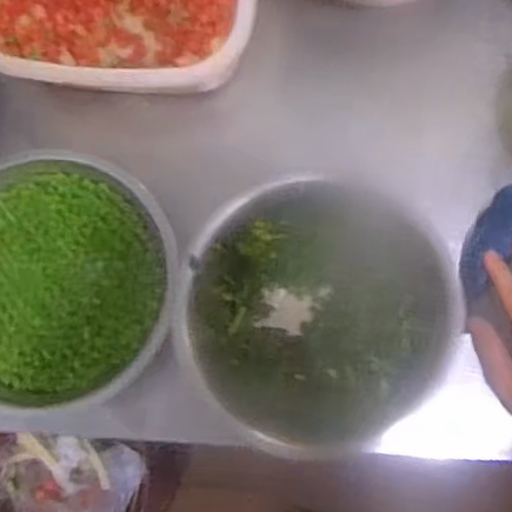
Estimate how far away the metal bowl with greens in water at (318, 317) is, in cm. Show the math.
Endpoints: (181, 317), (461, 317)
Actual size ~ 24.6 cm
Size in the image = 461 - 181 = 280 px
Focal length ~ 720 px
Distance = focal length * actual size / size in the image = 720 * 24.6 / 280 = 63.3 cm
